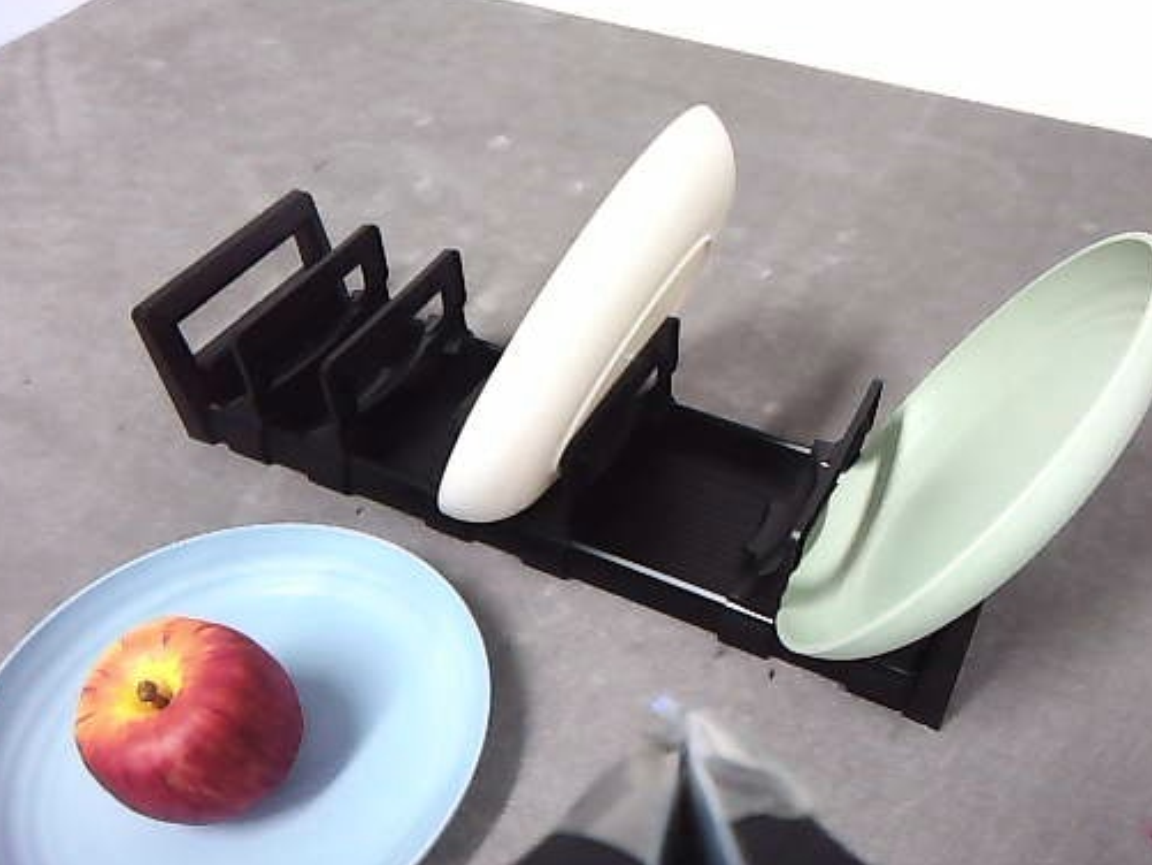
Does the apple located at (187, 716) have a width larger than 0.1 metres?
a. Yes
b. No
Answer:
b
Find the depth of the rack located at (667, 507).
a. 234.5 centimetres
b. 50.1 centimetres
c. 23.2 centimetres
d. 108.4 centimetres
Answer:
b
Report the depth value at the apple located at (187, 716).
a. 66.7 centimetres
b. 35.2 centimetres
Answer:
b
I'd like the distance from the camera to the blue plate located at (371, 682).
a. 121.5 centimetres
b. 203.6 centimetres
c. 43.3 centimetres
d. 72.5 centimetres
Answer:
c
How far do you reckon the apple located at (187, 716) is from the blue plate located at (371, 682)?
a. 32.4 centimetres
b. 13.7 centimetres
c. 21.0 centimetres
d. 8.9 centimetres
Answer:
d
